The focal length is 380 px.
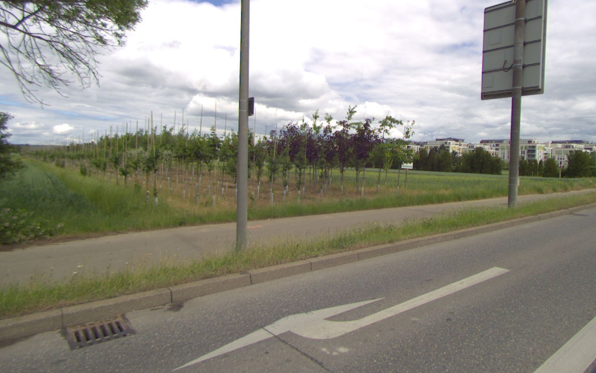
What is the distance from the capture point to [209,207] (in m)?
13.2

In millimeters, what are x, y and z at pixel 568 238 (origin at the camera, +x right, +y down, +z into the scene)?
(5862, 1073, 8086)

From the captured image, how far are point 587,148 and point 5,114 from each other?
7255 centimetres

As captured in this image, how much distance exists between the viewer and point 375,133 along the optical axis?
24.1 meters

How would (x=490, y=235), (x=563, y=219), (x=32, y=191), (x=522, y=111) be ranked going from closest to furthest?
(x=490, y=235), (x=563, y=219), (x=522, y=111), (x=32, y=191)

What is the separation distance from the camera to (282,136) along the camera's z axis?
31.5m

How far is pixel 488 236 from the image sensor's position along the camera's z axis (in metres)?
8.23

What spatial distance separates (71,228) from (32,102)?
311cm

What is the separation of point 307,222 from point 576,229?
7448 millimetres

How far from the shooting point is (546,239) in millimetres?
7936

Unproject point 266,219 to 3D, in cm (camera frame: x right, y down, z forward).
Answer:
(-110, 110, 1369)

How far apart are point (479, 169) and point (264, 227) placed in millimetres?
70253

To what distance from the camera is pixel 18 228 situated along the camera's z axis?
9.37 metres

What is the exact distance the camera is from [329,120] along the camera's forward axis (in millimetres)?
30387

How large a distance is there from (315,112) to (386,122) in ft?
24.2

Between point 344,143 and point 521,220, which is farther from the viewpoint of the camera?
point 344,143

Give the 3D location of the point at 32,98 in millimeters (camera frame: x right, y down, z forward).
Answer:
(-6358, -2040, 9254)

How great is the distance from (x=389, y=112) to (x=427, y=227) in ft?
62.9

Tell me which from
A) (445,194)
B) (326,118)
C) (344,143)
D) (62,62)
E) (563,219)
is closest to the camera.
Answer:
(62,62)

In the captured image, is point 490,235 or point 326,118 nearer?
point 490,235

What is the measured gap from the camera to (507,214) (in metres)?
10.2

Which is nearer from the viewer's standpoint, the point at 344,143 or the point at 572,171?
the point at 344,143

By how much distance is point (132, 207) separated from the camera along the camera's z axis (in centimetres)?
1441
